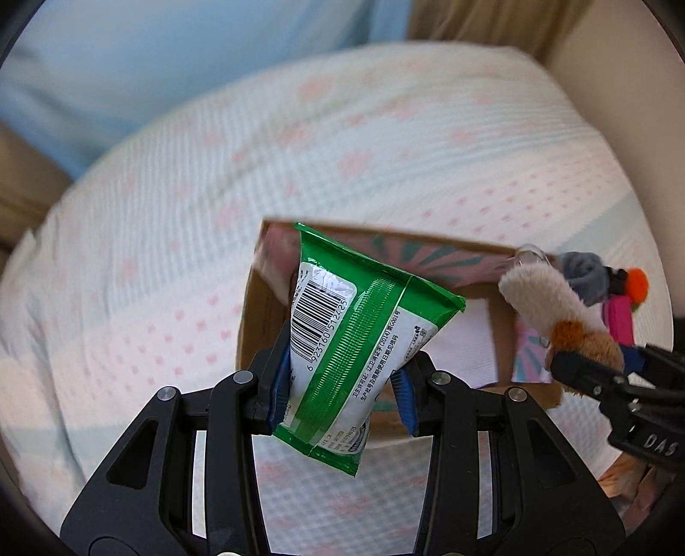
Q: Tell me which of the open cardboard box near <256, 316> and the green wipes packet near <346, 337> sits nearer to the lens.
A: the green wipes packet
Q: Point <275, 405> or point <403, 466>, farther from camera?
A: point <403, 466>
Q: depth of point <449, 396>
Measure in mm. A rough figure will do.
A: 61 mm
Q: How far away from the viewer does point <495, 259> sit (mm)? A rough figure will do.
A: 234 mm
